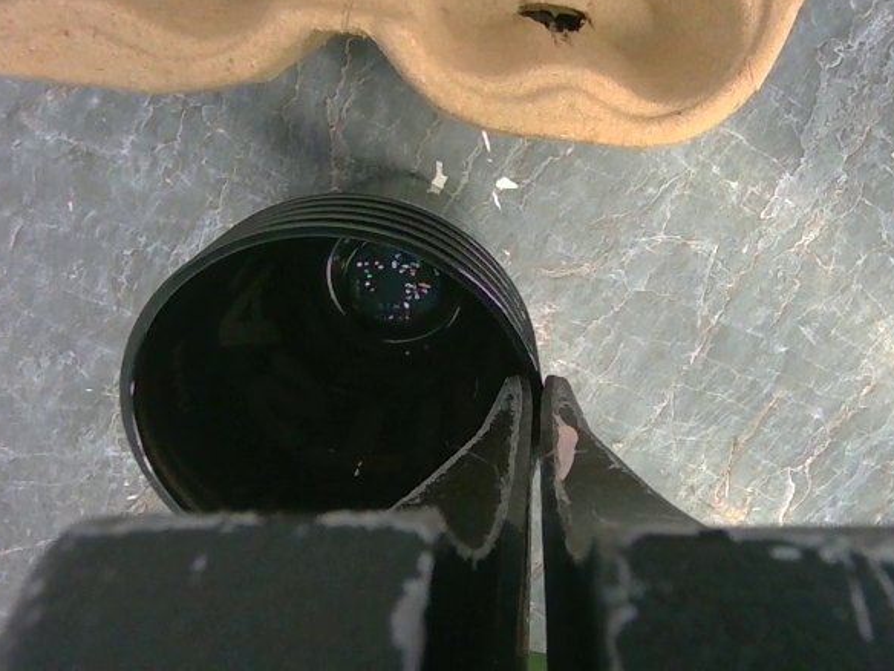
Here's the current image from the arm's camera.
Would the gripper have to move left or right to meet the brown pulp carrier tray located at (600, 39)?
right
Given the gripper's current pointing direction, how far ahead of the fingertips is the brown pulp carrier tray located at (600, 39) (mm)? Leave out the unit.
99
